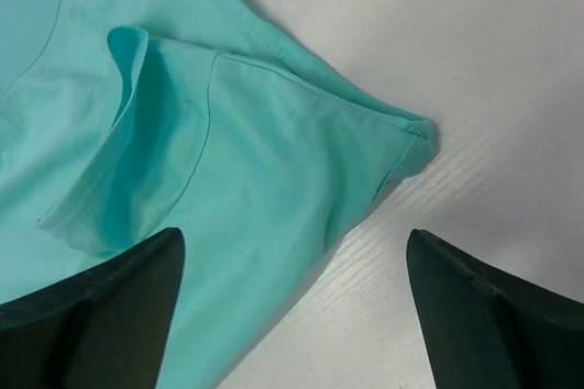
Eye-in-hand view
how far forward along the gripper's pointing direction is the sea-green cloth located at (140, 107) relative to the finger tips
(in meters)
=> roughly 0.131 meters
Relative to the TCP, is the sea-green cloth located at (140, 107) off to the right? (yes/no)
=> no
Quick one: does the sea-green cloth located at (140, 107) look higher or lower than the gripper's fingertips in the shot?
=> higher
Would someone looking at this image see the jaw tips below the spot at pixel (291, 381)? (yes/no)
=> no
